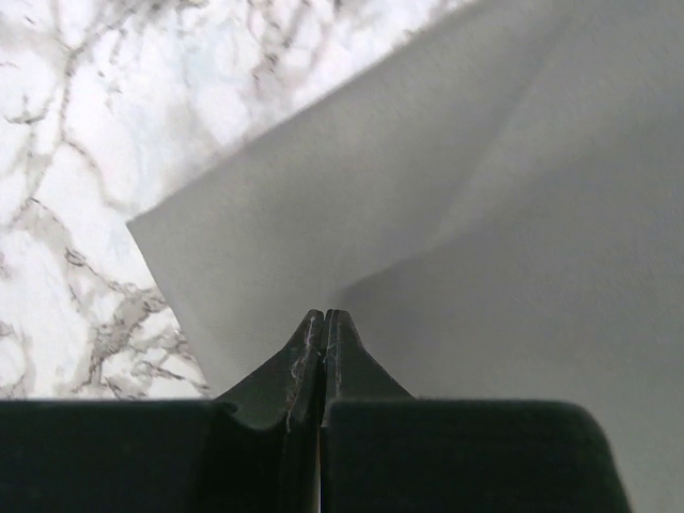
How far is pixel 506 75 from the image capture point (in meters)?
0.140

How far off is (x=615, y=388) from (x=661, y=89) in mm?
93

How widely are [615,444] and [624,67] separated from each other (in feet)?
0.394

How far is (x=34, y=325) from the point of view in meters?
0.260

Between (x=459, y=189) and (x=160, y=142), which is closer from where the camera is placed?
(x=459, y=189)

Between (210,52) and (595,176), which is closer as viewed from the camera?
(595,176)

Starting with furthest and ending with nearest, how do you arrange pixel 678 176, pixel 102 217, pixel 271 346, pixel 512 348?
pixel 102 217 > pixel 271 346 > pixel 512 348 > pixel 678 176

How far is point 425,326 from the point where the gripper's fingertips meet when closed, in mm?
41

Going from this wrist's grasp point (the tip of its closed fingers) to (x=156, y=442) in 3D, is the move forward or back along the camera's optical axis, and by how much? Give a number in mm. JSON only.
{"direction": "back", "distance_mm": 117}

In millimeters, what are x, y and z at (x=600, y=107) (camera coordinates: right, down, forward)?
(75, -43, 133)

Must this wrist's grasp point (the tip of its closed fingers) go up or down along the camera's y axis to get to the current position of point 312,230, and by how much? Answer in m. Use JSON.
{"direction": "up", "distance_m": 0.031}

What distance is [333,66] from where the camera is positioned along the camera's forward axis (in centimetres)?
16.1

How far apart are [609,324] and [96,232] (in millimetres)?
222

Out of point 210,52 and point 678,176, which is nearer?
point 678,176

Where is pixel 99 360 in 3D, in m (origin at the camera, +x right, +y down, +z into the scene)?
(-0.128, 0.055, 0.245)

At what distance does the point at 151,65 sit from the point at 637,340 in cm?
20.7

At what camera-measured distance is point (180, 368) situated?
22.3 cm

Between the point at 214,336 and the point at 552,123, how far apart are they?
162 millimetres

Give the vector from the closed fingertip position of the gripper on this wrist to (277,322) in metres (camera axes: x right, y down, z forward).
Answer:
(-0.023, 0.007, 0.046)

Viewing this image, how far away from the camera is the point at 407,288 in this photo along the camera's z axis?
0.556 feet

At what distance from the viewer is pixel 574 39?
0.132 meters

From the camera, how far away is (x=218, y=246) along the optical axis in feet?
0.650

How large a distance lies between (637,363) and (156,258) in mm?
194

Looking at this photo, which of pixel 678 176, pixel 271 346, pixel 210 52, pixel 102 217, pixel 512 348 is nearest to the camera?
pixel 678 176

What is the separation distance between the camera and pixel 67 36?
205mm

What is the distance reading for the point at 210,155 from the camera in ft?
0.621

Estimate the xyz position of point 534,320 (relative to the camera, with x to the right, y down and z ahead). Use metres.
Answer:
(0.065, 0.021, 0.154)
